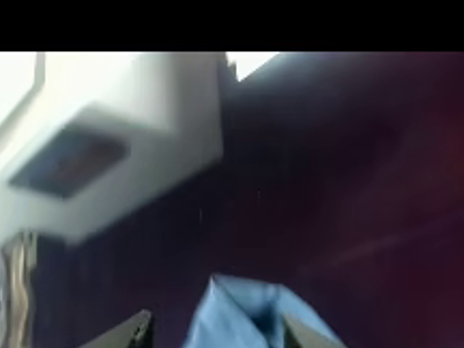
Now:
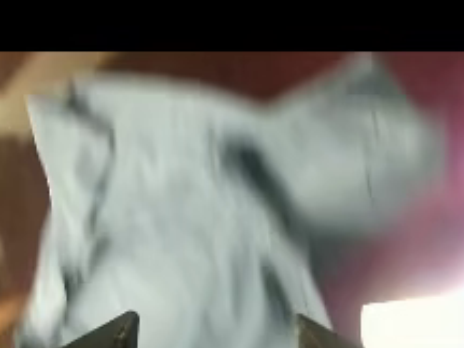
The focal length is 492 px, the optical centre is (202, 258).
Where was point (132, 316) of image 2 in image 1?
on the gripper
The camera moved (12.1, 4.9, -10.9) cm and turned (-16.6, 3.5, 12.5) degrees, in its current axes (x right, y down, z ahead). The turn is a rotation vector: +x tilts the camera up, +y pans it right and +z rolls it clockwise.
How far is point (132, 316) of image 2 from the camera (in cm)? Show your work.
Match in image 1: it moves with the camera, so can't triangulate
Estimated depth ≈ 15.9 cm
